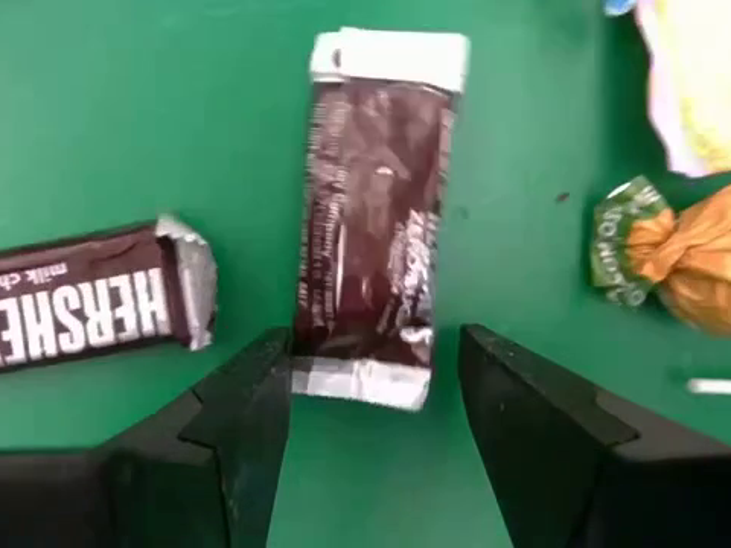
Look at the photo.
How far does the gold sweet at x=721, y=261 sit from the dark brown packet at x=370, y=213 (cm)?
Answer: Approximately 6.7 cm.
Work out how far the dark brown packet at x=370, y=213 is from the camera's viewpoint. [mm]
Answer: Approximately 100 mm.
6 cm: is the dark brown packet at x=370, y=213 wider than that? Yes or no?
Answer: No.
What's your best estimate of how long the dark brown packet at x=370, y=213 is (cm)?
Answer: Approximately 7.5 cm.
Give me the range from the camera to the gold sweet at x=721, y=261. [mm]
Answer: Approximately 94 mm.
